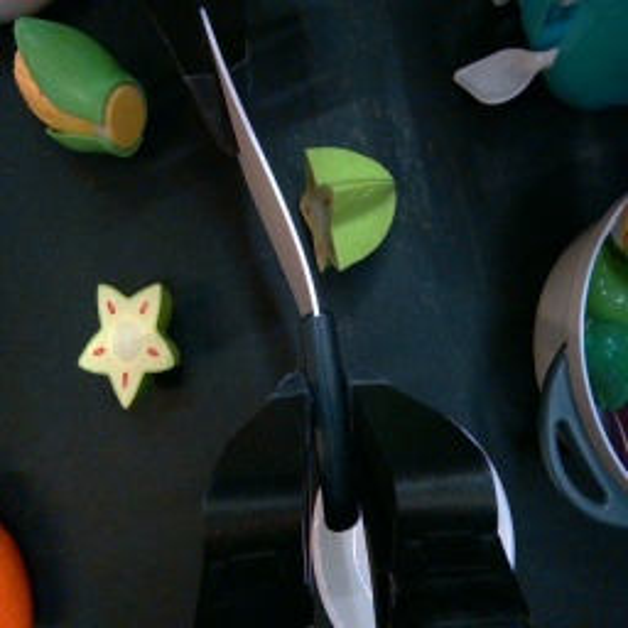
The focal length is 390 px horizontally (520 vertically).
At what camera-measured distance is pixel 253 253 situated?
20.6 centimetres

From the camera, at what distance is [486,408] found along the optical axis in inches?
7.61

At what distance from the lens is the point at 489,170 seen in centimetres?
20.6

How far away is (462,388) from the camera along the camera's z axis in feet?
0.639

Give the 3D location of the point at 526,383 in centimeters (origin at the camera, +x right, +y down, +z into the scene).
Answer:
(10.7, 2.7, 19.4)

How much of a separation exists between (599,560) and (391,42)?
0.746ft

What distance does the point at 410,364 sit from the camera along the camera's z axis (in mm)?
196

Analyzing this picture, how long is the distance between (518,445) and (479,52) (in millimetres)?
160

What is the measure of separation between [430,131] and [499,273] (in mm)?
68

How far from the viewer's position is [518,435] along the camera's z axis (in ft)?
0.628

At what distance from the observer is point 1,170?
0.218m

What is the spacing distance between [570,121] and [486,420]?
13.0 centimetres

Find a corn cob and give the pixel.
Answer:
[74, 89]

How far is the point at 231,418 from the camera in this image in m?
0.196

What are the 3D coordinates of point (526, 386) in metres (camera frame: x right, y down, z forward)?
(0.107, 0.028, 0.194)
